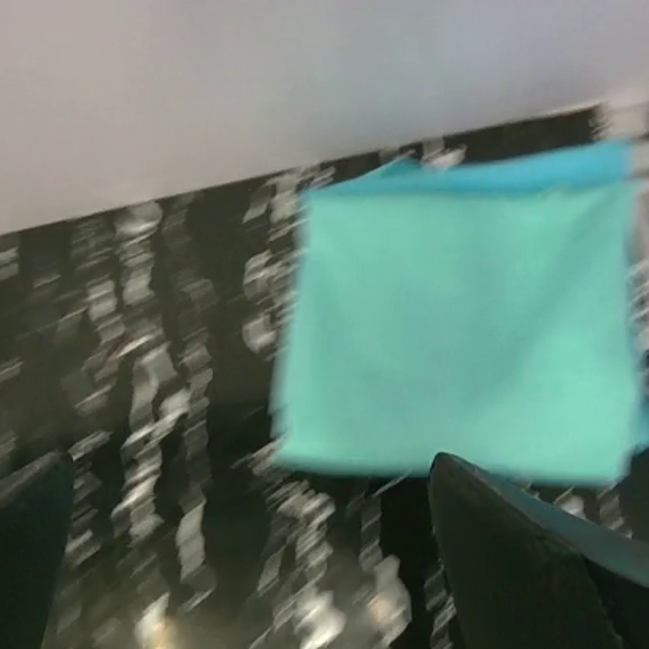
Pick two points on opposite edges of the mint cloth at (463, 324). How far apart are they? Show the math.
Real span ≈ 23.0 cm
Endpoints: (285, 340), (628, 311)
Span in pixels = √((628 - 285)² + (340 - 311)²) = 344 px
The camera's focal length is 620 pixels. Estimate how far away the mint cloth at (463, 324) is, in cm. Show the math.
Depth = focal length × real span / span in pixels = 620 × 23.0 / 344 = 41.5 cm
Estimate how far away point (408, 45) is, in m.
0.386
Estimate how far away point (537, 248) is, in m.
0.427
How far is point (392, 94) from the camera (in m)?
0.429
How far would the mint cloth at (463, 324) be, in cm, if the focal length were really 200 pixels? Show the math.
Depth = focal length × real span / span in pixels = 200 × 23.0 / 344 = 13.4 cm
